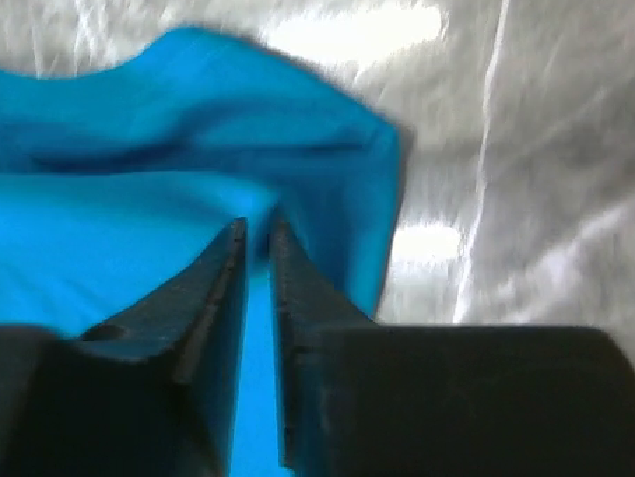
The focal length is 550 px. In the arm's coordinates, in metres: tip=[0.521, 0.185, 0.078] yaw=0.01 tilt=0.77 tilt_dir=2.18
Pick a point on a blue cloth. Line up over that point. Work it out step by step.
Blue cloth: at (45, 202)
Spot straight below the gripper: (331, 185)
Gap right in the picture ≈ -0.100 m
Gap up in the picture ≈ -0.011 m
Picture right, in the arm's axes = (cos(yaw), sin(yaw)) = (cos(0.01), sin(0.01)) = (1.000, 0.010)
Picture up, in the arm's axes = (-sin(yaw), cos(yaw)) = (-0.010, 1.000)
Move = gap right × picture right + gap up × picture up = -0.100 × (1.000, 0.010) + (-0.011) × (-0.010, 1.000) = (-0.100, -0.012) m
New position = tip + move = (0.521, 0.185) + (-0.100, -0.012) = (0.421, 0.173) m
Distance to move = √((-0.100)² + (-0.012)²) = 0.101 m
Already lined up (within 0.02 m)? 0.101 ≥ 0.02, so no
